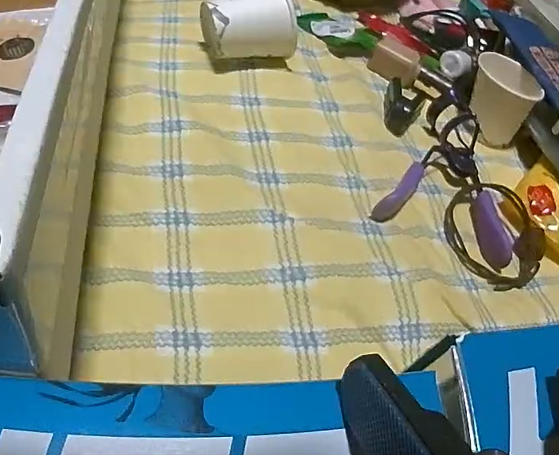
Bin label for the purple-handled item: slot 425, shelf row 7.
### At what distance from the camera does the spot at (67, 74) appear?
11.1 cm

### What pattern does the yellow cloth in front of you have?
A blue and white check

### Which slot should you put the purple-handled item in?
It should go in slot 425.

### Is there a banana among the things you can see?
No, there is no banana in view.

### What's the z-distance of the point at (329, 141) from the camera?
26.2 cm

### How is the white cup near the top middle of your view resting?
It is lying on its side.

